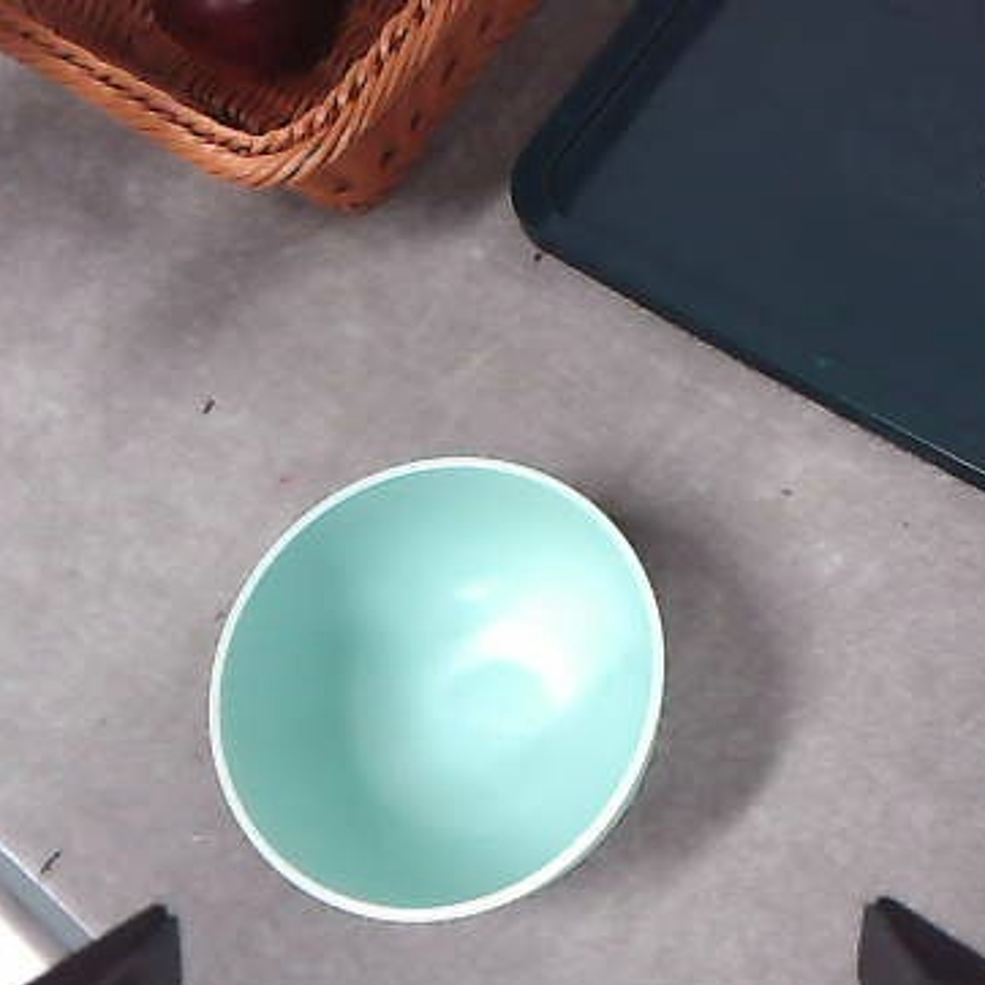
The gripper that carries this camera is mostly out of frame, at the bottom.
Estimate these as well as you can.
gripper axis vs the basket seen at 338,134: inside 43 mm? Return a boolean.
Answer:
False
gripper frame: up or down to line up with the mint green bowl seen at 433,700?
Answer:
Down
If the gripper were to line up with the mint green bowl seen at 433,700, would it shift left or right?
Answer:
Left
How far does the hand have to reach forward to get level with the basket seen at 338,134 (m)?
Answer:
0.284 m
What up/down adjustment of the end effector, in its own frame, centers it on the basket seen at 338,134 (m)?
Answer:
Up by 0.082 m
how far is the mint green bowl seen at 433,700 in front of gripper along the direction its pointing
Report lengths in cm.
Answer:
22.5 cm
